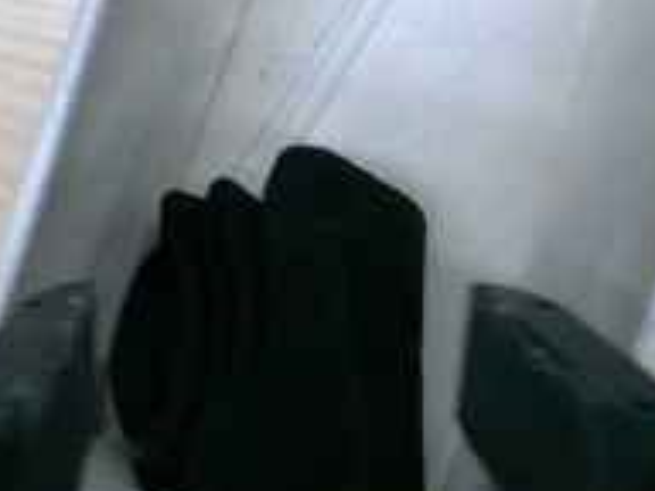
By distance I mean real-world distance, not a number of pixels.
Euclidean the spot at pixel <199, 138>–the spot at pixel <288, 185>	5 centimeters.
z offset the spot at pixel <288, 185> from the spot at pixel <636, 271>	5 centimeters.
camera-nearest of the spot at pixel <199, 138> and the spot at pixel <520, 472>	The spot at pixel <520, 472>.
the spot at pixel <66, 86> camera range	12 centimeters.
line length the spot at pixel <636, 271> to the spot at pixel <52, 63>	18 centimeters.
